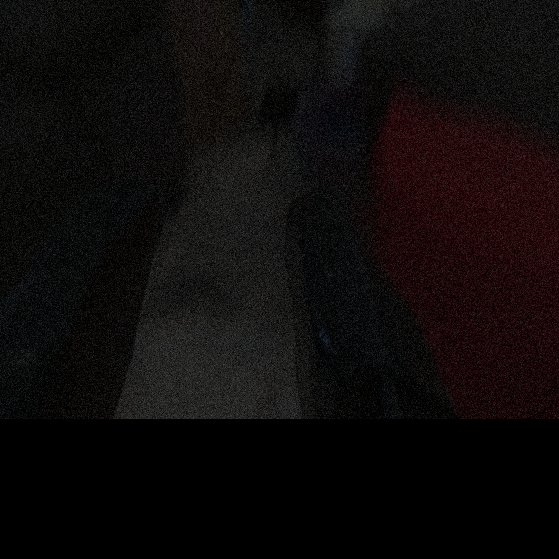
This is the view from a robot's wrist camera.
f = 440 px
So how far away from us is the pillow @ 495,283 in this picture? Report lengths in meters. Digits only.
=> 0.315
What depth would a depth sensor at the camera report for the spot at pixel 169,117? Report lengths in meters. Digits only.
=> 0.873
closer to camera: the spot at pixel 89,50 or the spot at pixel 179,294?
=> spot at pixel 89,50
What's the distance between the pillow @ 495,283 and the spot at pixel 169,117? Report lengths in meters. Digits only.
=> 0.713
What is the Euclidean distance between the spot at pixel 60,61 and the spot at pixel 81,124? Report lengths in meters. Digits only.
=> 0.117
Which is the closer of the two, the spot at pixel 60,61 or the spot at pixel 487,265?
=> spot at pixel 487,265
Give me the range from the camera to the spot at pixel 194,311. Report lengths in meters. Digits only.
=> 0.843
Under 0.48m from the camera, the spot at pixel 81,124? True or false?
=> false
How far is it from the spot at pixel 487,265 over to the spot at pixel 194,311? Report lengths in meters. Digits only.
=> 0.631
